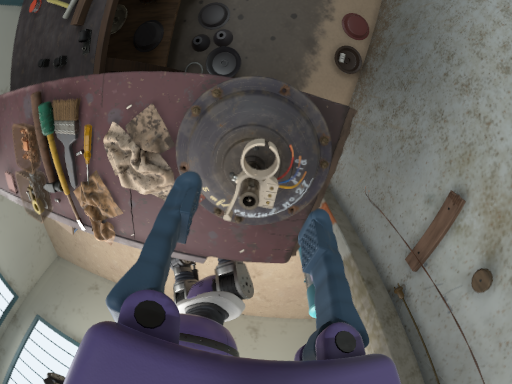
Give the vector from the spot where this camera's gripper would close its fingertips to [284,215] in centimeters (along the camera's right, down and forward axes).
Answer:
(4.4, 2.3, 16.9)

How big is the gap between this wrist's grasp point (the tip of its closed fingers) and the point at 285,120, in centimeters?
13.2

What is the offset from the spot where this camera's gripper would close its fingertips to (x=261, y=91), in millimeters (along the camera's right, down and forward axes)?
(8, -131, 87)

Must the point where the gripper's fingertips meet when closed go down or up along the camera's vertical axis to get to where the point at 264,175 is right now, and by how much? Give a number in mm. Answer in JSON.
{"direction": "up", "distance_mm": 27}

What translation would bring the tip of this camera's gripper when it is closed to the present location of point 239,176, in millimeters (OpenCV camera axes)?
(-14, -27, 58)

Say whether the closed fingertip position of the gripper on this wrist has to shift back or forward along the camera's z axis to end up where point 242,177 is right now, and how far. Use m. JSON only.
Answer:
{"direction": "forward", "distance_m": 0.053}

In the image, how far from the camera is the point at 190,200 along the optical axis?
0.103m

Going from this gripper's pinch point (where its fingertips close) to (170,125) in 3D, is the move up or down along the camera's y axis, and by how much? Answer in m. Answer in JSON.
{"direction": "up", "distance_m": 0.113}

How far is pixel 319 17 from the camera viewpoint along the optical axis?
0.797 metres

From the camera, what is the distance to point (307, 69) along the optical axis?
950 mm

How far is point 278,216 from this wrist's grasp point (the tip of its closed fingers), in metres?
0.176

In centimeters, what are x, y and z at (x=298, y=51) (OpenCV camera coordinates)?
(22.9, -75.6, 90.4)

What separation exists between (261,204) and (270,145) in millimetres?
60

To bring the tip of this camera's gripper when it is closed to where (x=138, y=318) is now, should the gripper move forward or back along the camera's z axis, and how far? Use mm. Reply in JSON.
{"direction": "back", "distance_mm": 93}

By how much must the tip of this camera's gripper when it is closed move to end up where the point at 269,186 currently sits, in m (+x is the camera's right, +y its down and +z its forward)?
(0.014, -0.017, 0.057)

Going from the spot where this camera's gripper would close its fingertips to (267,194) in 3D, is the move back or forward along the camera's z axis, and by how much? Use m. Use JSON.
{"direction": "forward", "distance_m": 0.061}

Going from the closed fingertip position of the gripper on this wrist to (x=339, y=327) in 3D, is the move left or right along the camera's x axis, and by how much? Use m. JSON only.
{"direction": "right", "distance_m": 0.032}

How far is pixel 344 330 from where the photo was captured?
57 mm

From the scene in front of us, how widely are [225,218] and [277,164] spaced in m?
0.079

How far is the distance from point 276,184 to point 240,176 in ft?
0.113
